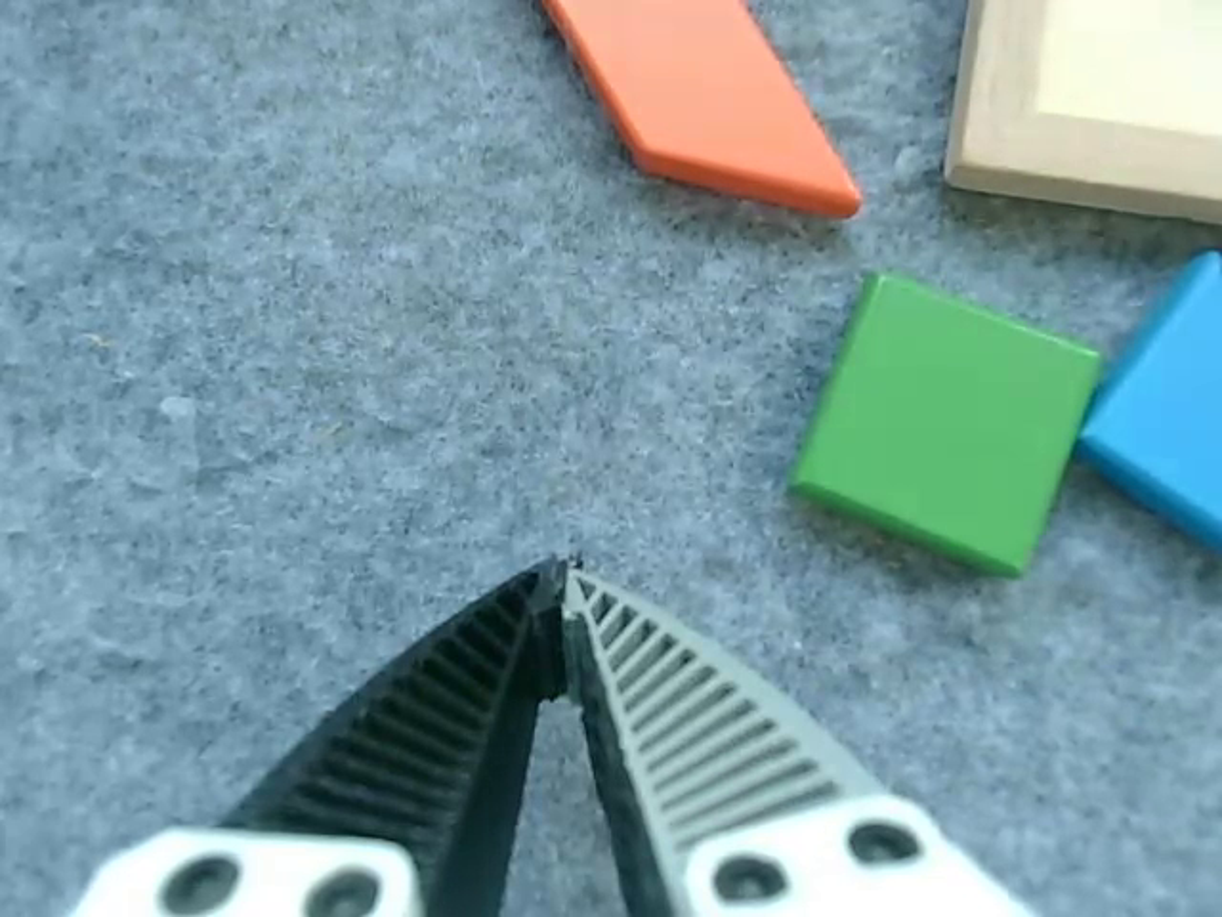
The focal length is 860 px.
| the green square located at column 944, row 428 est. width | 1.4 inches |
